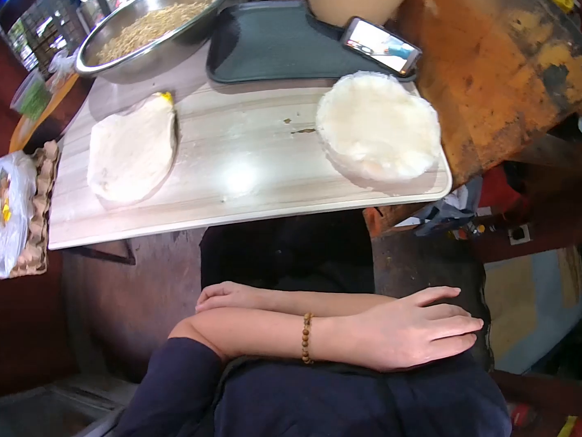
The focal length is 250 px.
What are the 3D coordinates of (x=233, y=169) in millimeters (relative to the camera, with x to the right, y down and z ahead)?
(-92, -77, 385)

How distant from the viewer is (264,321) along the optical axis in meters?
0.274

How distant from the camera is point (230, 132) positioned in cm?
40.5

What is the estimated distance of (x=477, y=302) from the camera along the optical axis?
1016 millimetres

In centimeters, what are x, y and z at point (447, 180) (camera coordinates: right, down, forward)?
(28.1, -7.1, 38.9)

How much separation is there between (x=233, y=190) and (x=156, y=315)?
95.9 centimetres

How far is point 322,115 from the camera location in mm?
381

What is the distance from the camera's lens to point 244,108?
1.362 feet

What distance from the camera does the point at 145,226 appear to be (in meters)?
0.367

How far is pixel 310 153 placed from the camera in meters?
0.394

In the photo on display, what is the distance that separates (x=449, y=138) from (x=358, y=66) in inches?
9.35

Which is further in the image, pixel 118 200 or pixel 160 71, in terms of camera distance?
pixel 160 71

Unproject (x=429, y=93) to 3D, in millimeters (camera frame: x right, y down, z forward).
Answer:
(285, -271, 425)

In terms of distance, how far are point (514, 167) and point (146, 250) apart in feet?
5.036

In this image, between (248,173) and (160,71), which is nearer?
(248,173)

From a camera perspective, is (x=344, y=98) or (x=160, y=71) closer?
(x=344, y=98)

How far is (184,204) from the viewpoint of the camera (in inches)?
14.53

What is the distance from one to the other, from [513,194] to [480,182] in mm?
175

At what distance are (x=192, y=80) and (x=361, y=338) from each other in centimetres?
52.9

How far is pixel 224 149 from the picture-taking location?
15.52 inches

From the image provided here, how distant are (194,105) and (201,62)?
11.0 cm
